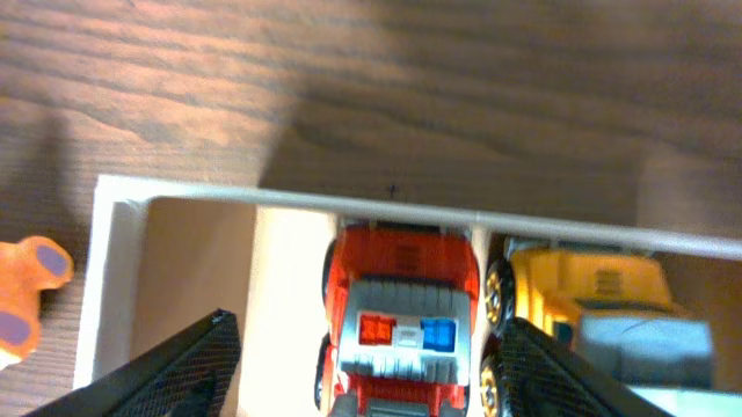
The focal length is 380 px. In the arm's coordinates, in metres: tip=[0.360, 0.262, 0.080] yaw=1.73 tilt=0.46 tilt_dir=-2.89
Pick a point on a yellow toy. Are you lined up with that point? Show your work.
Yellow toy: pixel (35, 261)
Spot straight below the gripper: (369, 330)
Offset right in the image ≈ -0.153 m
Offset up in the image ≈ 0.011 m
Image right, in the arm's axes = (cos(yaw), sin(yaw)) = (cos(1.73), sin(1.73)) = (-0.159, 0.987)
Image up, in the arm's axes = (-sin(yaw), cos(yaw)) = (-0.987, -0.159)
Move = offset right × image right + offset up × image up = -0.153 × (-0.159, 0.987) + 0.011 × (-0.987, -0.159) = (0.013, -0.153) m
Target = tip + move = (0.360, 0.262) + (0.013, -0.153) = (0.373, 0.109) m
Length of the move = √(0.013² + (-0.153)²) = 0.154 m
Lined up (within 0.02 m)? 0.154 ≥ 0.02, so no
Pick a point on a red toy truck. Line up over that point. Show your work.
Red toy truck: pixel (400, 279)
Spot straight below the gripper: (369, 330)
Offset right in the image ≈ 0.009 m
Offset up in the image ≈ 0.013 m
Image right, in the arm's axes = (cos(yaw), sin(yaw)) = (cos(1.73), sin(1.73)) = (-0.159, 0.987)
Image up, in the arm's axes = (-sin(yaw), cos(yaw)) = (-0.987, -0.159)
Move = offset right × image right + offset up × image up = 0.009 × (-0.159, 0.987) + 0.013 × (-0.987, -0.159) = (-0.014, 0.007) m
Target = tip + move = (0.360, 0.262) + (-0.014, 0.007) = (0.346, 0.269) m
Length of the move = √((-0.014)² + 0.007²) = 0.016 m
Lined up to begin with (within 0.02 m)? 0.016 < 0.02, so yes
